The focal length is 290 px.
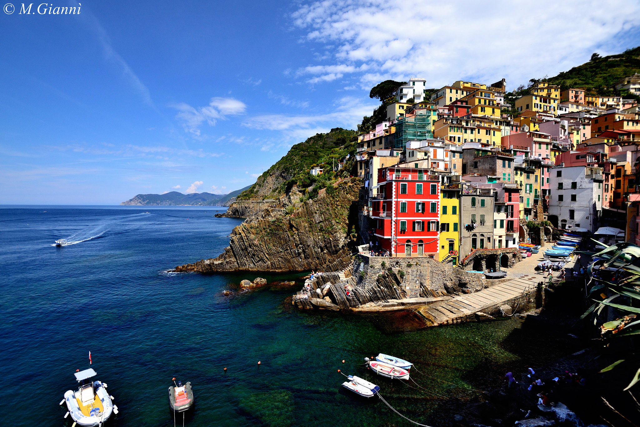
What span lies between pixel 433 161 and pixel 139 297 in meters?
53.4

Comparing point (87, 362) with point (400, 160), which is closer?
point (87, 362)

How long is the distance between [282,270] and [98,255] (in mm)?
53766

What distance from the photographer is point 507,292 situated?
118ft

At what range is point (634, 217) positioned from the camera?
102 ft

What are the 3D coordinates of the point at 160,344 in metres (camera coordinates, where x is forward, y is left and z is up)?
(31.36, 17.46, -14.34)

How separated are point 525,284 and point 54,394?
50310 millimetres

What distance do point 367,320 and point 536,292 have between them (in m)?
20.6

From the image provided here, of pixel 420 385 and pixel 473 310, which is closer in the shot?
pixel 420 385

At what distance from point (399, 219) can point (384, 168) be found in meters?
8.06

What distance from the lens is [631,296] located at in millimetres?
13109

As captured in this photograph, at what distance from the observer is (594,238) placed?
154ft

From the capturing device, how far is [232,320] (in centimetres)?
3709

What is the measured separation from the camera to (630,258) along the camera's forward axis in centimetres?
1577

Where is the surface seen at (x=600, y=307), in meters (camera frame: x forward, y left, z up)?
(14.21, -13.88, -4.67)

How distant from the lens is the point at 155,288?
1930 inches

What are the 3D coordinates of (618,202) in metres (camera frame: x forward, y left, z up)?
(52.69, -54.79, 2.06)

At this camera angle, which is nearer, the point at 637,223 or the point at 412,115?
the point at 637,223

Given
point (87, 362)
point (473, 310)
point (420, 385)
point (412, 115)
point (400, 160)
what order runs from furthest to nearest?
point (412, 115)
point (400, 160)
point (473, 310)
point (87, 362)
point (420, 385)

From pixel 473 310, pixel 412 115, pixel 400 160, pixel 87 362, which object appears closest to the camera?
pixel 87 362

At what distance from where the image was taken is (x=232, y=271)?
59594 millimetres

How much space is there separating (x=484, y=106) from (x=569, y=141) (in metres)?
21.1

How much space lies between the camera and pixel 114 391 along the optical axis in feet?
79.6
